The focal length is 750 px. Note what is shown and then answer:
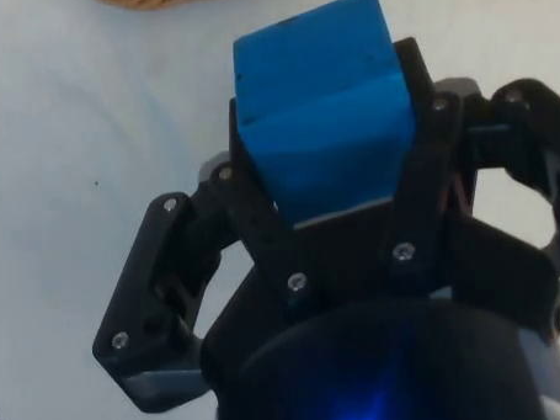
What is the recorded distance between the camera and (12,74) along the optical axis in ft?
1.403

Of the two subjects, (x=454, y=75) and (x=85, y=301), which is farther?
(x=85, y=301)

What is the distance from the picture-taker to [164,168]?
0.469 m

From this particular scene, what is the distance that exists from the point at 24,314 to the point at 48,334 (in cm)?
2.6

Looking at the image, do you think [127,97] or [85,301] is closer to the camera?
[127,97]

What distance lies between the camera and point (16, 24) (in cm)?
40.8

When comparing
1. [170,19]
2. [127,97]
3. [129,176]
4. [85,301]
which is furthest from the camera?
[85,301]

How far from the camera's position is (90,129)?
451 millimetres

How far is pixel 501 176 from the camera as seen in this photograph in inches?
18.51

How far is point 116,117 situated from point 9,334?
22.5 centimetres

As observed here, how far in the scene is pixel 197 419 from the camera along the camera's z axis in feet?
2.081

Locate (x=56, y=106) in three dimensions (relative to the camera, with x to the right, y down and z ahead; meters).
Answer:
(-0.134, -0.062, 0.441)

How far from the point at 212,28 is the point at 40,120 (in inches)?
4.86

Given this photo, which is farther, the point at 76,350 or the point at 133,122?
the point at 76,350

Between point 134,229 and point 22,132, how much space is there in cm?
9.8

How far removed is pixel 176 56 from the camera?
42.0 cm

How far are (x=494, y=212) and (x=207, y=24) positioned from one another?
219mm

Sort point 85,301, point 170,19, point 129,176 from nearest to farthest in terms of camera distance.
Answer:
point 170,19
point 129,176
point 85,301

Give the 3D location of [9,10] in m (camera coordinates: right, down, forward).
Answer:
(-0.148, -0.109, 0.403)

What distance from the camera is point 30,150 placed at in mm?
461

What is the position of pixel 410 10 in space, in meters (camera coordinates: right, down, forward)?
(0.069, -0.106, 0.403)

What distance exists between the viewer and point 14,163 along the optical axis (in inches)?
18.40

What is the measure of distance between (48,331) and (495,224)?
335 millimetres
